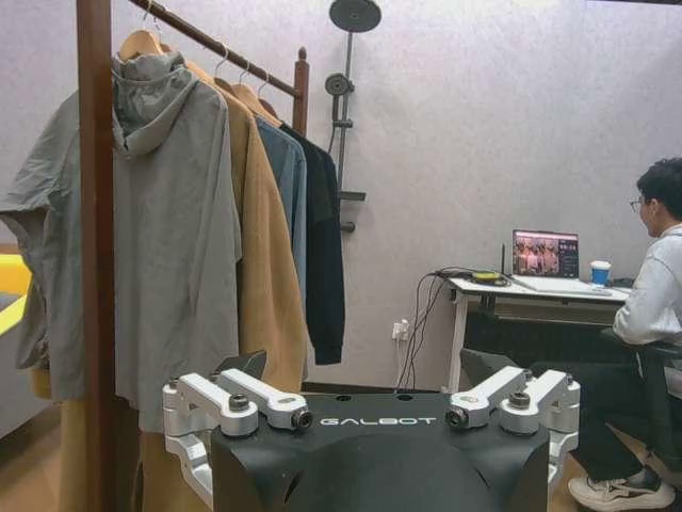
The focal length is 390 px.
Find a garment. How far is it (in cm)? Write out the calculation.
Position in the image: (325, 312)
Opposite edges: (307, 140), (336, 363)
Size in pixels = √((336 - 307)² + (363 - 140)²) = 225 px
Real size ≈ 65.1 cm
Depth = focal length · real size / size in pixels = 390 · 65.1 / 225 = 112.8 cm
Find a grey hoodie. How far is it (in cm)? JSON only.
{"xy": [176, 221], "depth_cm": 67.8}
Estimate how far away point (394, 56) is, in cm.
196.2
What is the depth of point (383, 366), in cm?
211.2
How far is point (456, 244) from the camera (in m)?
2.050
